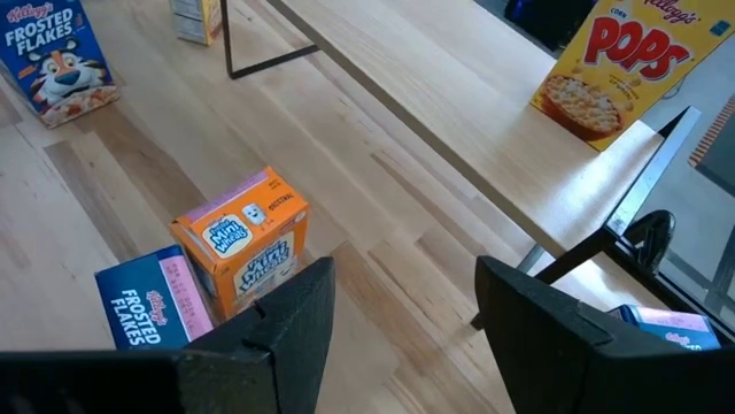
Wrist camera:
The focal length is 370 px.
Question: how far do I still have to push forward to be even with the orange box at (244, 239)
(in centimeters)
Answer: 9.8

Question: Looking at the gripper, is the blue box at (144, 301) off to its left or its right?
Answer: left

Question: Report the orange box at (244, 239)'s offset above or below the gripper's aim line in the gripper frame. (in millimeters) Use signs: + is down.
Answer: 36

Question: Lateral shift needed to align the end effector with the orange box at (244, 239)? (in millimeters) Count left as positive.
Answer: 86

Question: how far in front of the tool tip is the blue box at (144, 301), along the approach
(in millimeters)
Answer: 58

